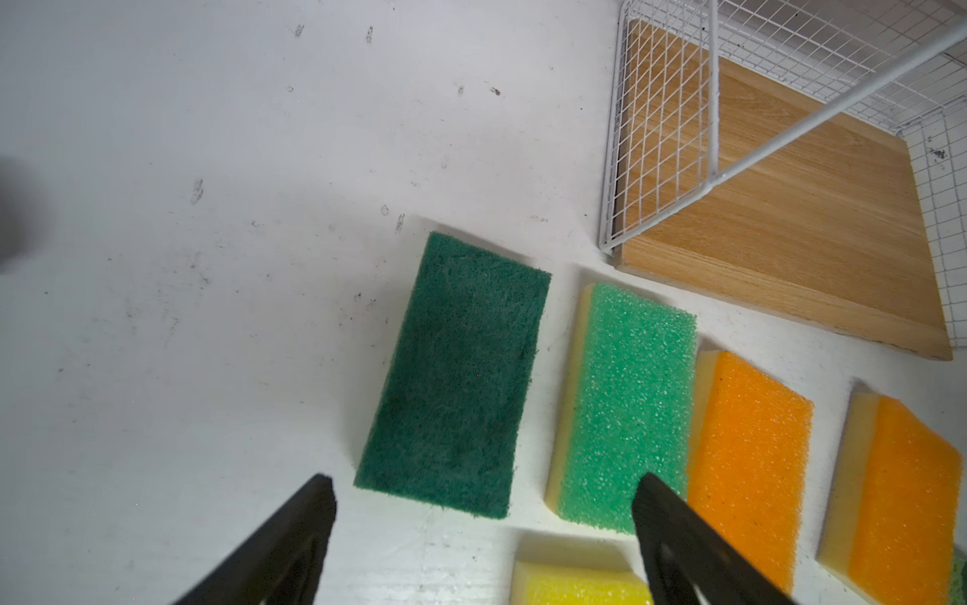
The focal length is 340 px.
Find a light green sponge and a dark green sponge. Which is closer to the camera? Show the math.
Light green sponge: pixel (626, 408), depth ≈ 18.2 cm
Dark green sponge: pixel (438, 455), depth ≈ 15.2 cm
Compare the depths: 15.2 < 18.2
Answer: dark green sponge
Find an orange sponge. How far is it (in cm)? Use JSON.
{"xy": [864, 526], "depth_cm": 21.0}
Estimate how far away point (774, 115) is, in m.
0.272
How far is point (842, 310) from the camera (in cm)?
24.3
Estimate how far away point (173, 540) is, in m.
0.141
